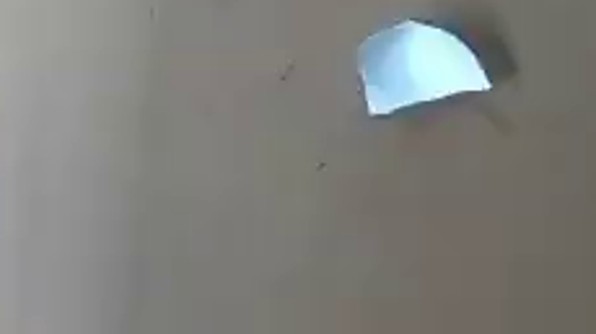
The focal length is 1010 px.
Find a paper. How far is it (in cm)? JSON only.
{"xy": [415, 63], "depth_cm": 56.7}
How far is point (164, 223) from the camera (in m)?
0.599
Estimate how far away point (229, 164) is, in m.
0.591
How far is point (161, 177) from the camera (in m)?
0.594
